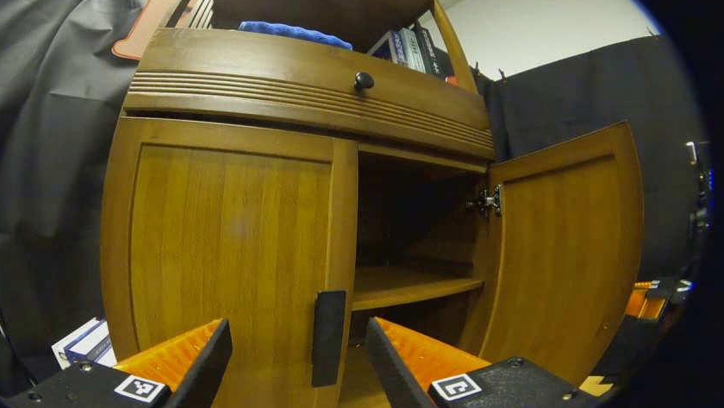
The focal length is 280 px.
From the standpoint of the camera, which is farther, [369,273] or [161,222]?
[369,273]

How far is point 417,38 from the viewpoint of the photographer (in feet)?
1.830

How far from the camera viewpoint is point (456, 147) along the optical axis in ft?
1.279

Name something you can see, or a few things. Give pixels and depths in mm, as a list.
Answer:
- inner shelf (411, 283): 459 mm
- blue cloth (296, 34): 311 mm
- dark knob (363, 81): 304 mm
- wooden shoe cabinet (301, 97): 281 mm
- black handle (327, 337): 236 mm

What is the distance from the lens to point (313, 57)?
298mm

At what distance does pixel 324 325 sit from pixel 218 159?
209 millimetres

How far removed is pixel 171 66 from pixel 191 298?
0.280m

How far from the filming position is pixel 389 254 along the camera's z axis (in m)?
0.721

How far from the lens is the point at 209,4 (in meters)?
0.424

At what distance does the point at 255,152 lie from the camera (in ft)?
0.830

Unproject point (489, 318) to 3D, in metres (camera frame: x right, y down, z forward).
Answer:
(0.230, 0.218, 0.402)

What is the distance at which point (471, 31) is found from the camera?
4.777 feet

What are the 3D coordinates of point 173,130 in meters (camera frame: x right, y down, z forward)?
(-0.177, -0.081, 0.210)

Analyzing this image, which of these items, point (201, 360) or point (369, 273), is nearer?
point (201, 360)

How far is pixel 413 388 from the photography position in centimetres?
8.1

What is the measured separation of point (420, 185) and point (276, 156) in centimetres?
41.9

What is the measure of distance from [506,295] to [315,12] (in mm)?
842

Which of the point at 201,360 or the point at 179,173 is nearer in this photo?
the point at 201,360
